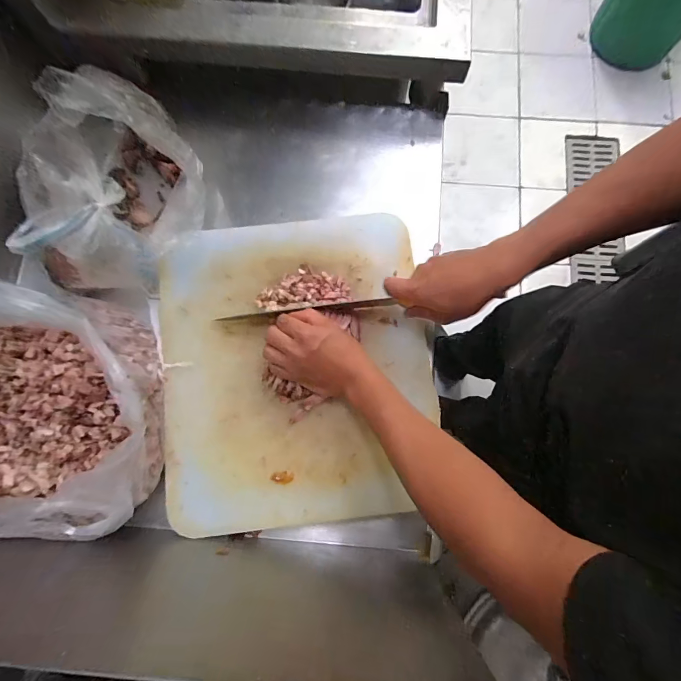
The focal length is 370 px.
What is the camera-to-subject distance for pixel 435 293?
404 millimetres

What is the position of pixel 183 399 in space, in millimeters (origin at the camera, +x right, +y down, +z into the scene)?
(-198, 75, 474)

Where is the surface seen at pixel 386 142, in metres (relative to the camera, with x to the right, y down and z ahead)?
(0.071, -0.302, 0.568)

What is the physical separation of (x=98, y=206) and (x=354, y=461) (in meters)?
0.429

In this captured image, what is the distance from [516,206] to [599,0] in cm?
98.1

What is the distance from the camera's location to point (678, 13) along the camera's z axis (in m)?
1.310

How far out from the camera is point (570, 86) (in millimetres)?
1470

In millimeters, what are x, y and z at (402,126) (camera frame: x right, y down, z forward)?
(97, -328, 570)

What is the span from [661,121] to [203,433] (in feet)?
6.484

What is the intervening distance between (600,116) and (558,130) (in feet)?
0.883

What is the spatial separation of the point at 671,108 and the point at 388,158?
64.08 inches

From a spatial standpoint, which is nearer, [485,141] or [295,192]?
[295,192]

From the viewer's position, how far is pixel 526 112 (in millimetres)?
1444

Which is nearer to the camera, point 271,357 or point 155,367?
point 271,357

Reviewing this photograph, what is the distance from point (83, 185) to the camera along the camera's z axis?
1.468 feet

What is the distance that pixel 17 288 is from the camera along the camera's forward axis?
399 millimetres

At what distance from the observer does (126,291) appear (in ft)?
1.756

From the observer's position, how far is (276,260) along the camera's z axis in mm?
507

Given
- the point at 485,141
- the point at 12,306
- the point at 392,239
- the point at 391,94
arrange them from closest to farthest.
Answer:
the point at 12,306, the point at 392,239, the point at 391,94, the point at 485,141

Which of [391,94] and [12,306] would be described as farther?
[391,94]

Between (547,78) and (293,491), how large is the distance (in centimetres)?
182.6

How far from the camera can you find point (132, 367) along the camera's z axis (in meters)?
0.478

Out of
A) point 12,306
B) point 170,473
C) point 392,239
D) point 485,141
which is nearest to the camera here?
point 12,306
